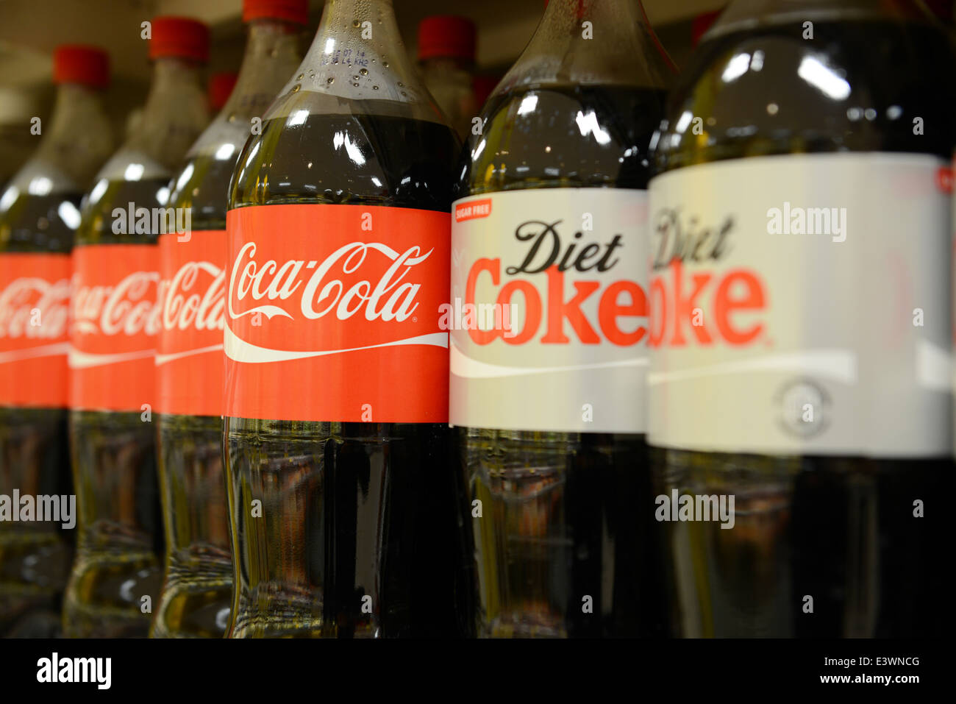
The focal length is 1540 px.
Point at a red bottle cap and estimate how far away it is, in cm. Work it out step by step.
Pixel: (180, 38)
Opposite edges: (152, 35), (209, 43)
Apparent size = sqrt((209 - 152)^2 + (43 - 35)^2) = 58 px
True size ≈ 3.0 cm
Depth = focal length * true size / apparent size = 1540 * 3.0 / 58 = 79.7 cm
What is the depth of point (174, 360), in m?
0.750
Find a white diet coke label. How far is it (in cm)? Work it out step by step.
Pixel: (550, 311)
Opposite edges: (546, 429), (554, 188)
Apparent size = sqrt((554 - 546)^2 + (429 - 188)^2) = 241 px
True size ≈ 9.5 cm
Depth = focal length * true size / apparent size = 1540 * 9.5 / 241 = 60.7 cm
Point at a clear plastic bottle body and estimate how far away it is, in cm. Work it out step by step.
Pixel: (203, 435)
Opposite edges: (179, 631), (260, 19)
Apparent size = sqrt((260 - 179)^2 + (631 - 19)^2) = 617 px
True size ≈ 30.7 cm
Depth = focal length * true size / apparent size = 1540 * 30.7 / 617 = 76.6 cm
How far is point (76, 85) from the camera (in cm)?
89.0
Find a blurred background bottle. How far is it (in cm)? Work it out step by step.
Pixel: (125, 347)
Opposite edges: (96, 634), (159, 18)
Apparent size = sqrt((159 - 96)^2 + (634 - 18)^2) = 619 px
True size ≈ 32.9 cm
Depth = focal length * true size / apparent size = 1540 * 32.9 / 619 = 81.9 cm
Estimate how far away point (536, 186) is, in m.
0.617
